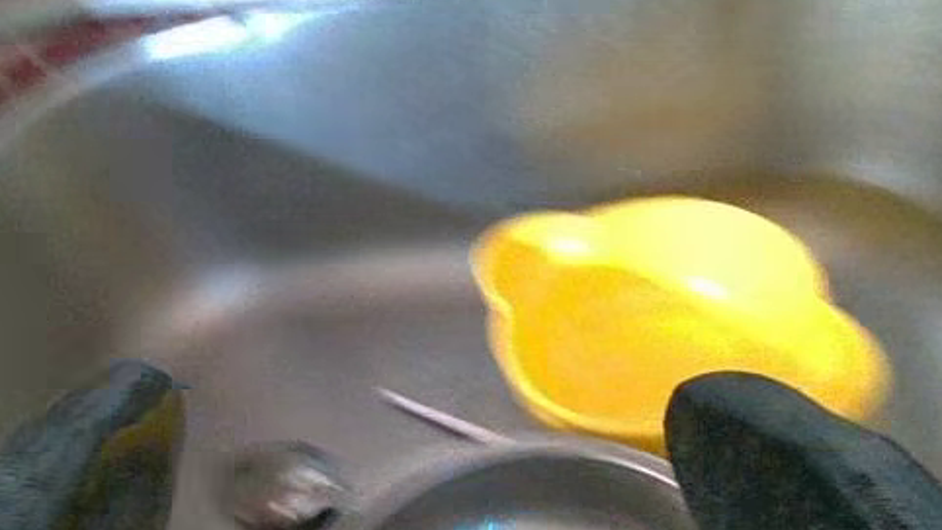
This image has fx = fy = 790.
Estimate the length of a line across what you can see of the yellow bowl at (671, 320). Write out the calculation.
Physical size: about 10.8 cm
Opposite edges: (493, 348), (829, 297)
Size in the image = sqrt((829 - 493)^2 + (348 - 297)^2) = 340 px
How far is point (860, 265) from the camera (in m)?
0.27
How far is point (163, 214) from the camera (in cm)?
37.2
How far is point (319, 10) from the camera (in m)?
0.29
